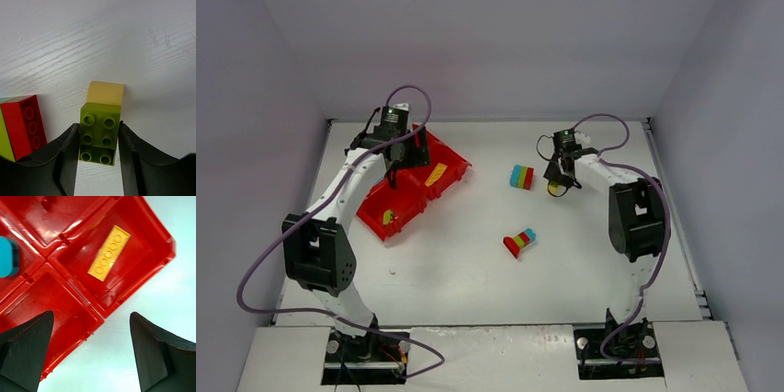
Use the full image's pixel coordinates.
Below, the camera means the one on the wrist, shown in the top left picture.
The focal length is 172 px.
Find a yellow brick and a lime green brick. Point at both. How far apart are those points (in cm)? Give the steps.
Yellow brick: pixel (105, 93), depth: about 15.4 cm
Lime green brick: pixel (99, 134), depth: about 13.5 cm
Offset in the image plane: about 3.4 cm
Depth offset = 15.4 - 13.5 = 1.9 cm
Total distance = sqrt(offset in the image plane^2 + depth offset^2) = sqrt(3.4^2 + 1.9^2) = 3.9 cm
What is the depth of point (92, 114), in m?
0.13
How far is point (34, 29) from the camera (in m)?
0.16
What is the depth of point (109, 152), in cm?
14.1
